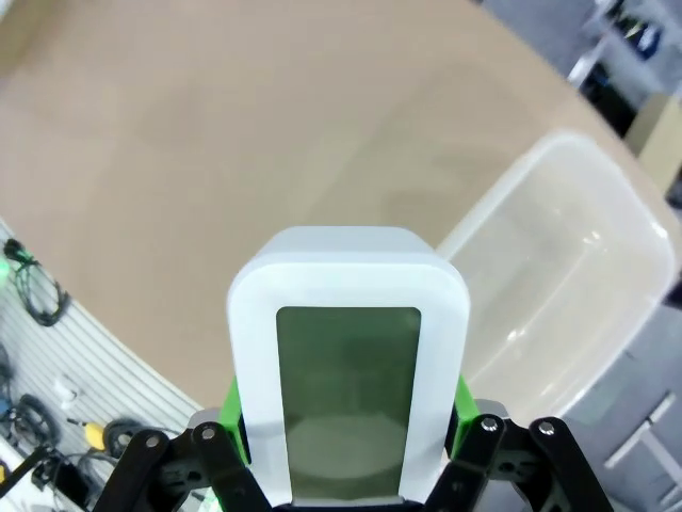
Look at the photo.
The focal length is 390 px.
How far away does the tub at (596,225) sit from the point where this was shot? 37.1 cm or so.
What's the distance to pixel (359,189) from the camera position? It's about 39.2 cm away.
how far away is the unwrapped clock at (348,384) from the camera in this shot I'd estimate 10.3 cm.
